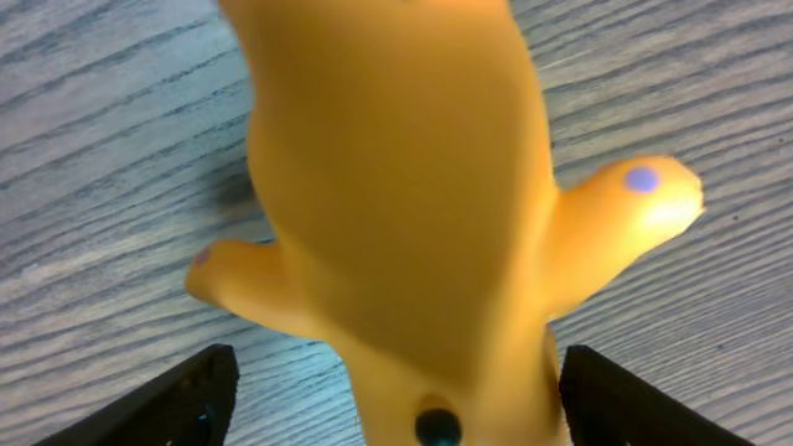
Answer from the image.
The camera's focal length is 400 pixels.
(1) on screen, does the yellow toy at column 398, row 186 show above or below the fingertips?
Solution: above
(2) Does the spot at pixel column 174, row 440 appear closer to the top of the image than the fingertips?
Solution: no
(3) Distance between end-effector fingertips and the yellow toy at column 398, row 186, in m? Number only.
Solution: 0.044
